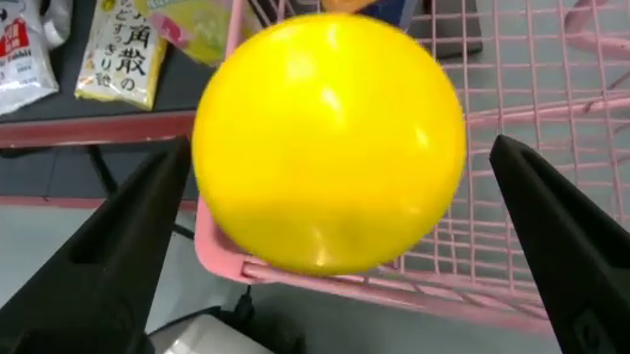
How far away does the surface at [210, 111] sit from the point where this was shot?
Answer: Roughly 9.4 cm from the viewpoint.
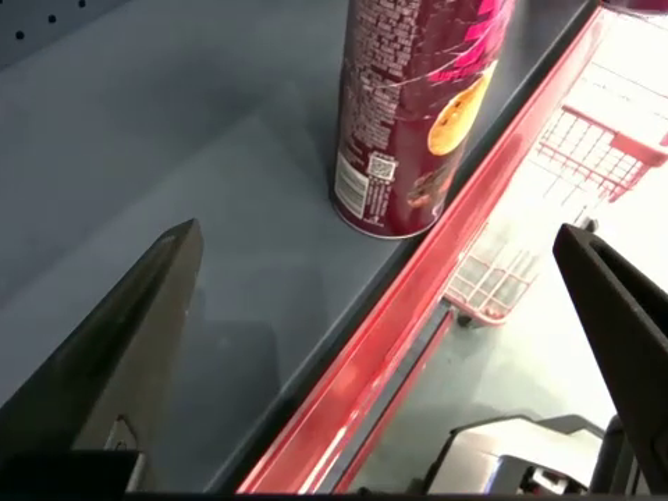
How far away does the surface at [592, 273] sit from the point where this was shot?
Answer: Roughly 10.7 cm from the viewpoint.
